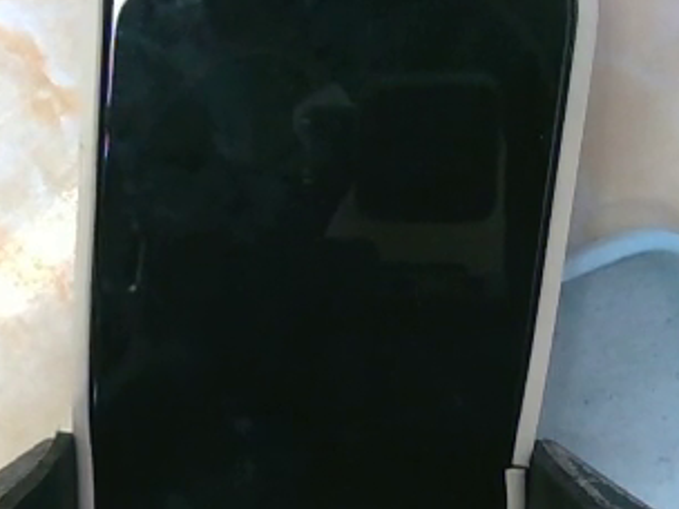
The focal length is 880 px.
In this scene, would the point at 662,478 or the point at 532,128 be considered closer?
the point at 532,128

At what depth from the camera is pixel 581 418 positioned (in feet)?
0.527

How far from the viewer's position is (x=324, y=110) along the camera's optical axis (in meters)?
0.135

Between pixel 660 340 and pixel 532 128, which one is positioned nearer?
pixel 532 128

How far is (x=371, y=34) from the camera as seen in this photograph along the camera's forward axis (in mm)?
133

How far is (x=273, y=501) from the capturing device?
0.472 ft

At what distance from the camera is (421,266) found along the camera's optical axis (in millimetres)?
138

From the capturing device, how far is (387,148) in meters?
0.135

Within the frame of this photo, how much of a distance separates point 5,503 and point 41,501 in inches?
0.53

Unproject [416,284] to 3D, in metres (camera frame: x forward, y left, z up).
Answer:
(0.138, -0.012, -0.005)

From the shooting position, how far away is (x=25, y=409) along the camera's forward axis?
6.49 inches

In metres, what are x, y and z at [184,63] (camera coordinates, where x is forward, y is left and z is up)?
(0.134, 0.023, 0.028)

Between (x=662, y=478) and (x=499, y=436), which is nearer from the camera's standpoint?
(x=499, y=436)

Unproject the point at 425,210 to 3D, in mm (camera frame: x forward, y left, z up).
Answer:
(137, -13, 6)

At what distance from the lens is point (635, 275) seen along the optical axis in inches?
6.06

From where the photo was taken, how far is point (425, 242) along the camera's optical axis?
0.451ft

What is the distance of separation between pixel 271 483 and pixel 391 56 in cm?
7.1

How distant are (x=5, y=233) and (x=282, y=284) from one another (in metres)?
0.054

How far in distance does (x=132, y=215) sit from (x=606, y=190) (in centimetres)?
8.0

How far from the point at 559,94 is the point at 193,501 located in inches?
3.45

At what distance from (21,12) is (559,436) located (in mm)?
120
